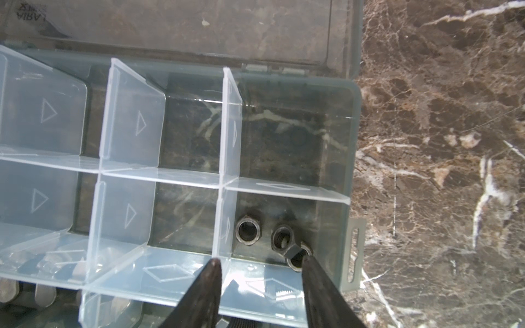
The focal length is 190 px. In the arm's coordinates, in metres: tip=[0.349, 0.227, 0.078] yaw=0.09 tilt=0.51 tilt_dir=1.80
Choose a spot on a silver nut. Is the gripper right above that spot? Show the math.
Silver nut: at (285, 237)
Going straight down, the gripper lands at: (266, 228)
Gap right in the picture: about 0.016 m
Gap up in the picture: about -0.008 m
Picture right, in the arm's axes = (cos(yaw), sin(yaw)) = (cos(0.09), sin(0.09)) = (0.996, 0.090)
Picture up, in the arm's axes = (-sin(yaw), cos(yaw)) = (-0.090, 0.996)
Move = gap right * picture right + gap up * picture up = 0.016 * (0.996, 0.090) + (-0.008) * (-0.090, 0.996) = (0.017, -0.007) m
New position = tip + move = (0.349, 0.227) + (0.017, -0.007) = (0.366, 0.220) m
Distance to move = sqrt(0.017^2 + (-0.007)^2) = 0.018 m
Lined up (within 0.02 m)? 0.018 < 0.02, so yes
